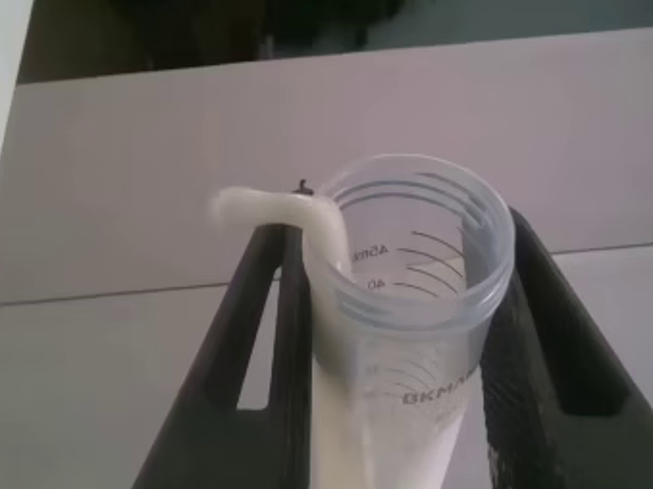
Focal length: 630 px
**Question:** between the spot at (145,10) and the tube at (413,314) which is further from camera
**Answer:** The more distant is the spot at (145,10).

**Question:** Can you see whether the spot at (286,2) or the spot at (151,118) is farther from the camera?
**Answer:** The spot at (286,2) is the farther one.

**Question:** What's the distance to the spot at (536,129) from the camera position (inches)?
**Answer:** I'd estimate 45.7 inches.

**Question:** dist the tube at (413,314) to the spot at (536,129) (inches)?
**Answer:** They're about 45.5 inches apart.

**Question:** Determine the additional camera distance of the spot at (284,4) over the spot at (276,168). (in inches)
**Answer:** It's 106.2 inches deeper.

